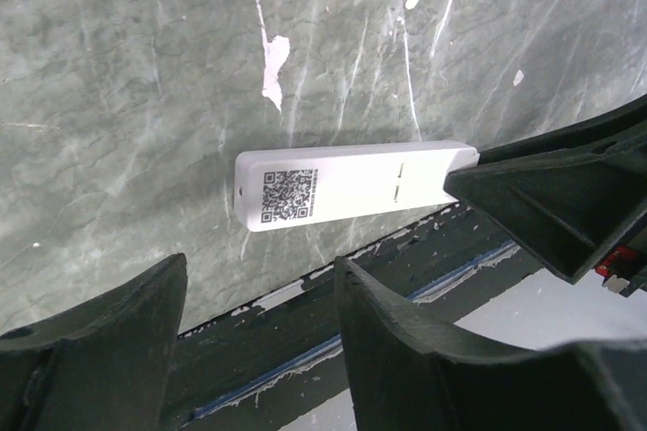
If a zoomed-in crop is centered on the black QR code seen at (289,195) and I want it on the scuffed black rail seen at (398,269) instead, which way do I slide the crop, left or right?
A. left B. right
B. right
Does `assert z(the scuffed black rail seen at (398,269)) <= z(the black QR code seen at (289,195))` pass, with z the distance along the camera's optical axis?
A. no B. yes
A. no
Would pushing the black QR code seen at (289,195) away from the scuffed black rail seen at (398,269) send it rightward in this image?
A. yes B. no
B. no
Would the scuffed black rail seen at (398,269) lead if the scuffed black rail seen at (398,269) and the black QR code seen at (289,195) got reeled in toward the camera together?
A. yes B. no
B. no
